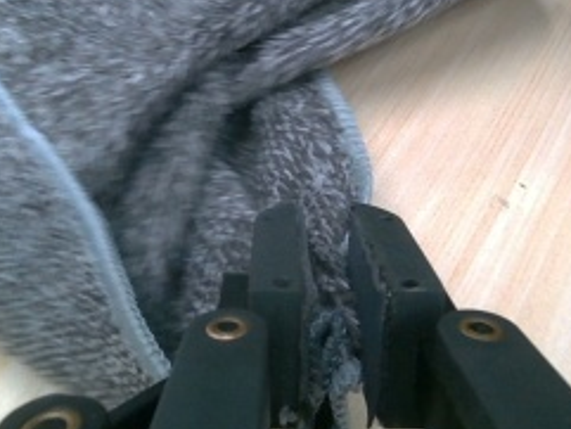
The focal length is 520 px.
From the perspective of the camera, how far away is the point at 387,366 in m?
0.08

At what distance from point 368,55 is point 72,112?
10.9cm

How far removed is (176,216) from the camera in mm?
138

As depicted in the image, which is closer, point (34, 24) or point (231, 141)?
point (231, 141)

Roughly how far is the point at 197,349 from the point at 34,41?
0.528 ft

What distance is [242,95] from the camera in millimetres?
172

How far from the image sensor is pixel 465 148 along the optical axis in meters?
0.17

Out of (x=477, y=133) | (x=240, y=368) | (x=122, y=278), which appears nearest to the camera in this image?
(x=240, y=368)

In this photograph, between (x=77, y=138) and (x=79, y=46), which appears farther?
(x=79, y=46)

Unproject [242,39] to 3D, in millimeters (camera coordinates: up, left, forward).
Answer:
(61, 15, 180)

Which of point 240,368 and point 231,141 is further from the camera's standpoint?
point 231,141

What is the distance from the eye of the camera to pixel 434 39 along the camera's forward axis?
204 mm

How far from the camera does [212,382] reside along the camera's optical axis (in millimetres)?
61

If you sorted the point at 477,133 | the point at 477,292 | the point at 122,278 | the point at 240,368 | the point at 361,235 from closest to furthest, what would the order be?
1. the point at 240,368
2. the point at 361,235
3. the point at 122,278
4. the point at 477,292
5. the point at 477,133

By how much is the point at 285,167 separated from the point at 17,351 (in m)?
0.09

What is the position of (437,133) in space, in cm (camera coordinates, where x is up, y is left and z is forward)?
(2.8, -5.2, 17.8)

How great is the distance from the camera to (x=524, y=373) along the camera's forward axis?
6.3cm

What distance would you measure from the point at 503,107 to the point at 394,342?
5.50 inches

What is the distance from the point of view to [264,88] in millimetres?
175

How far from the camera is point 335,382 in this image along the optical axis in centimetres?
9.7

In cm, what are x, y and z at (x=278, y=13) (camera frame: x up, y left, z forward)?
(7.2, 0.3, 18.3)

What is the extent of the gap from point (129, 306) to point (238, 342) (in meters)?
0.05
